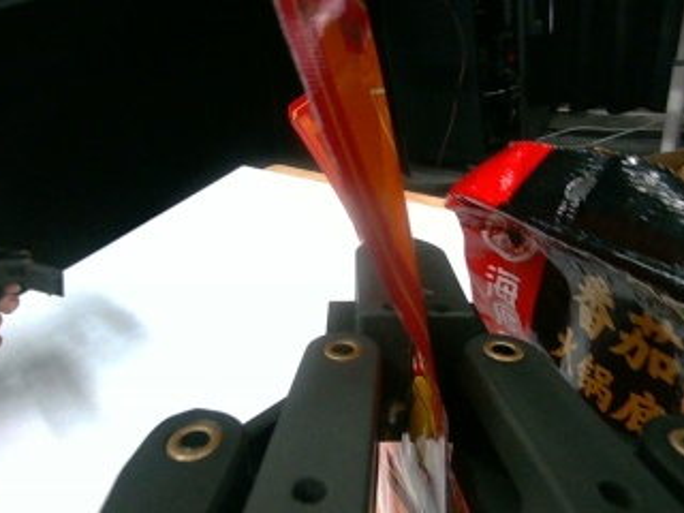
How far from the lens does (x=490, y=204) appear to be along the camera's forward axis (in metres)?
0.187

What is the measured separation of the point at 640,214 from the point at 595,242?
15mm

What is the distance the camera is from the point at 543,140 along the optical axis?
199.2 centimetres

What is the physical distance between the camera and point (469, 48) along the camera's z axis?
1.461m

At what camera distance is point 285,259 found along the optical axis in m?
0.545

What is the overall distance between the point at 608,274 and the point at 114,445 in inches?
15.24

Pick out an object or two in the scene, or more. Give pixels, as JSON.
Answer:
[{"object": "black-and-red packet", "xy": [633, 311]}]

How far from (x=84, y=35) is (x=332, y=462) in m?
1.399

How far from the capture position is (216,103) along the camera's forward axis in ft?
4.858

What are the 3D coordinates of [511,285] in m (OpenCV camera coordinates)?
(0.073, 0.012, 0.197)

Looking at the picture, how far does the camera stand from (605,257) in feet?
0.474

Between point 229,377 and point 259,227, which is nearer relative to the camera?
point 229,377

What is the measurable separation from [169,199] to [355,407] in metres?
1.495

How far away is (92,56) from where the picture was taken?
1186mm

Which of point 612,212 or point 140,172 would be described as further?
point 140,172

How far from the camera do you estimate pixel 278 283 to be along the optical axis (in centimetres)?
51.0

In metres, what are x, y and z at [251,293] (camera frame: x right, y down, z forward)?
(-0.098, 0.040, 0.506)

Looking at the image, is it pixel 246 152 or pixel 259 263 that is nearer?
pixel 259 263
